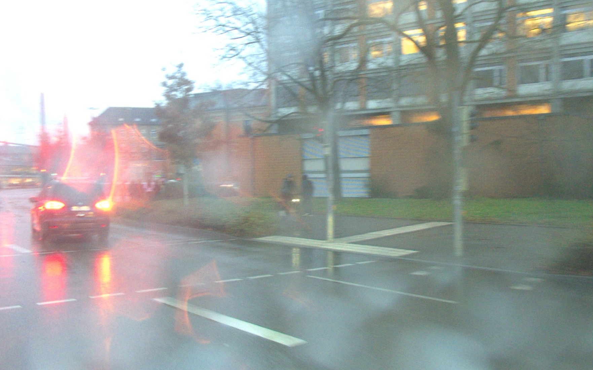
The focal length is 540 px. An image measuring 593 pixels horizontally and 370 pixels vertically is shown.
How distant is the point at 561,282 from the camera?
971 centimetres

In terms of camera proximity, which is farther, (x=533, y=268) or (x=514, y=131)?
(x=514, y=131)

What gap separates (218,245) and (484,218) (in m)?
9.15

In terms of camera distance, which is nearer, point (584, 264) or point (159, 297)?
point (159, 297)

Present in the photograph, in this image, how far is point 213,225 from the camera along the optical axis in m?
18.7

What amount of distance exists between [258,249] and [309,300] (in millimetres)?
9963

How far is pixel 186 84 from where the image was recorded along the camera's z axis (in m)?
21.0

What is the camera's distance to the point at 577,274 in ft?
30.5

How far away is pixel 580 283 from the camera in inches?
371

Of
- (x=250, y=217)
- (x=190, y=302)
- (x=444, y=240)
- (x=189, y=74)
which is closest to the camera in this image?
(x=190, y=302)

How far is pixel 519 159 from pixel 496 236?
19.9 m

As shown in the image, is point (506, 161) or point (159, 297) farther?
point (506, 161)

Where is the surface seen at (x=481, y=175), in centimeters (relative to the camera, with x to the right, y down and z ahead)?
(1157, -57, 3387)

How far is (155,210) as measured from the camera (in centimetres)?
2289

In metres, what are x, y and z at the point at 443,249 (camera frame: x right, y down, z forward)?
(3.51, 1.47, 12.90)

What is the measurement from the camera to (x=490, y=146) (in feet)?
110

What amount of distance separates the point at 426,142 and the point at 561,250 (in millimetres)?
26749

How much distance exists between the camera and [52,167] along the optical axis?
35.7 m

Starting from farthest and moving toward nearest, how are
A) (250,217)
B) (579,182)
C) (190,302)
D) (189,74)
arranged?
(579,182) > (189,74) > (250,217) > (190,302)

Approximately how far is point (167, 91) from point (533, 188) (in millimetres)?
22274

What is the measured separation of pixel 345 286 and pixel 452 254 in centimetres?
428

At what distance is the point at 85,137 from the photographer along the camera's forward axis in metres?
36.3

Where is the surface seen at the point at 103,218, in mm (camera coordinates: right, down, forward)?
(-5442, 904, 15315)
